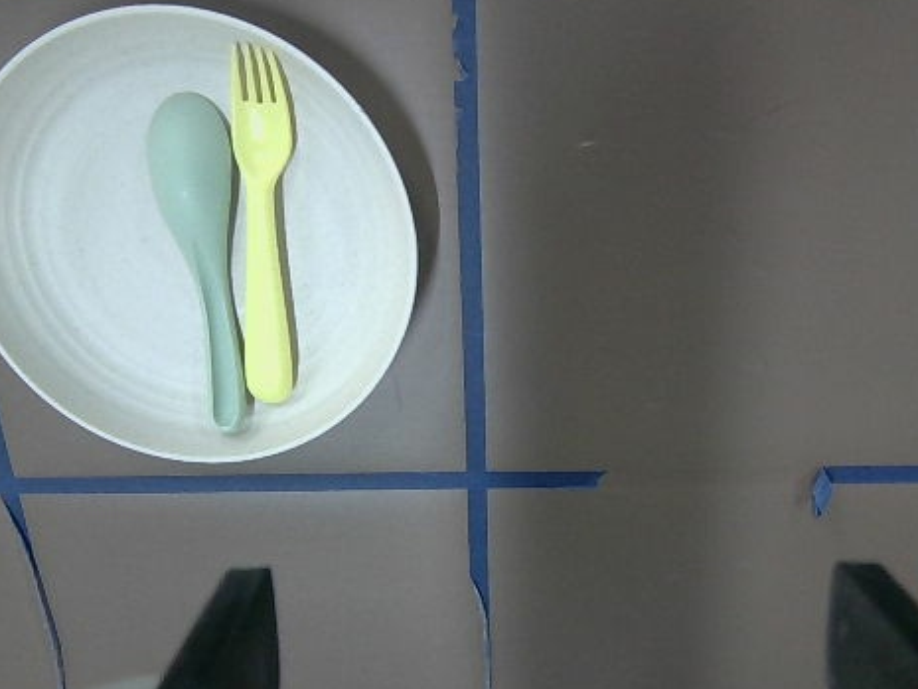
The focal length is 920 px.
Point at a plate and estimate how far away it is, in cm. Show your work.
Location: (79, 287)
Opposite edges: (183, 6), (183, 460)
Size in the image = 460 - 6 = 454 px
True size ≈ 19.7 cm
Depth = focal length * true size / size in the image = 920 * 19.7 / 454 = 39.9 cm
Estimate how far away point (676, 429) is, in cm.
44.3
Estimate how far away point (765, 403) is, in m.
0.44
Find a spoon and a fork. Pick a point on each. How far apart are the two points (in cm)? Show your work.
Spoon: at (188, 143), depth ≈ 38.4 cm
Fork: at (259, 87), depth ≈ 37.7 cm
Difference in the image plane ≈ 3.8 cm
Depth difference = 38.4 - 37.7 = 0.7 cm
Distance = sqrt(difference in the image plane^2 + depth difference^2) = sqrt(3.8^2 + 0.7^2) = 3.9 cm
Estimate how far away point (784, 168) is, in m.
0.39
